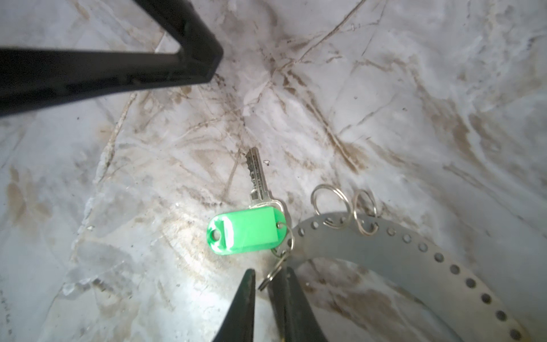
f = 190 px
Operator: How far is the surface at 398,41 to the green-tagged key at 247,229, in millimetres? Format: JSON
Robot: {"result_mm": 150}
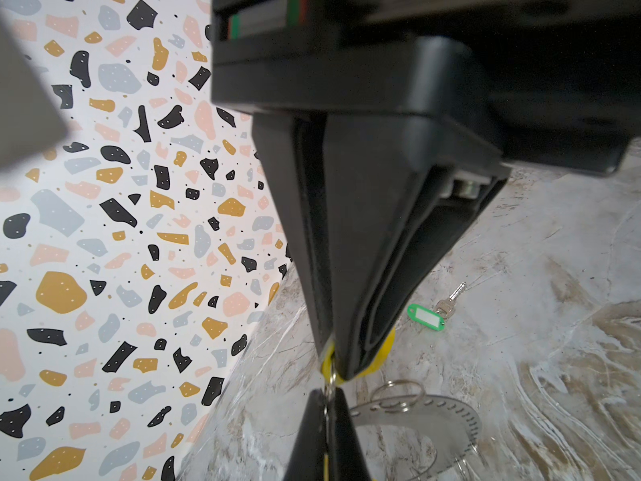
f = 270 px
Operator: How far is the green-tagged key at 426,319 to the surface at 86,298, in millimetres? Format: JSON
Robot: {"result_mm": 547}
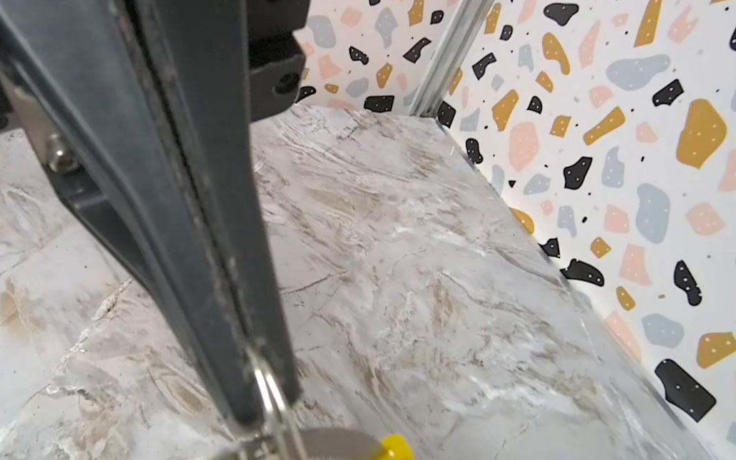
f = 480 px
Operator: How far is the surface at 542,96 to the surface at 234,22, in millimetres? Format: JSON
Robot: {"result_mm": 728}
